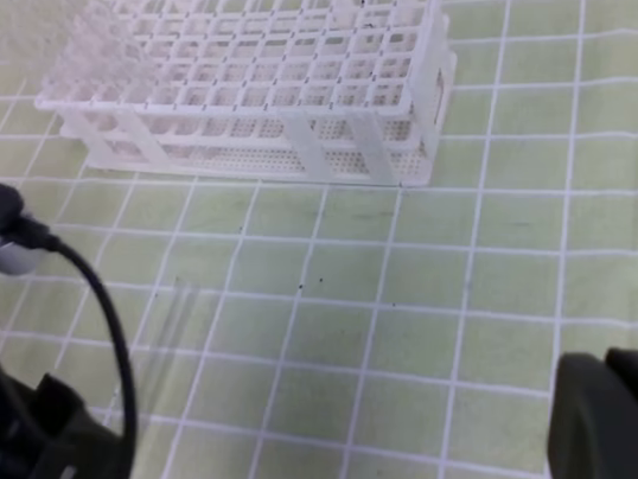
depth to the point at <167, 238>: 46.6 cm.
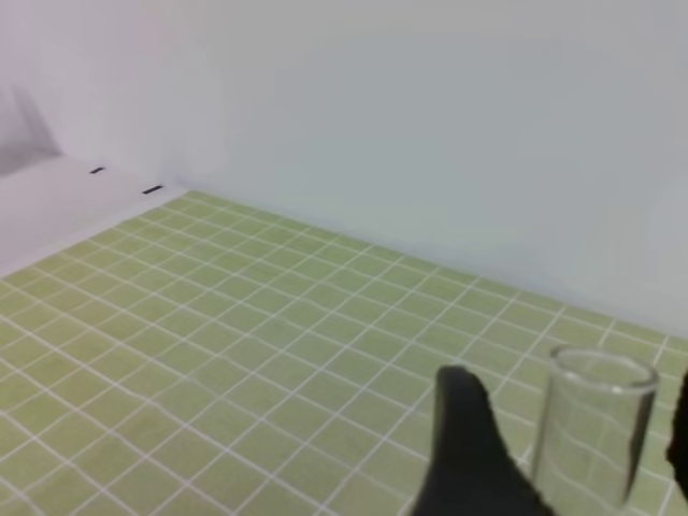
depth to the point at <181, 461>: 50.0 cm.
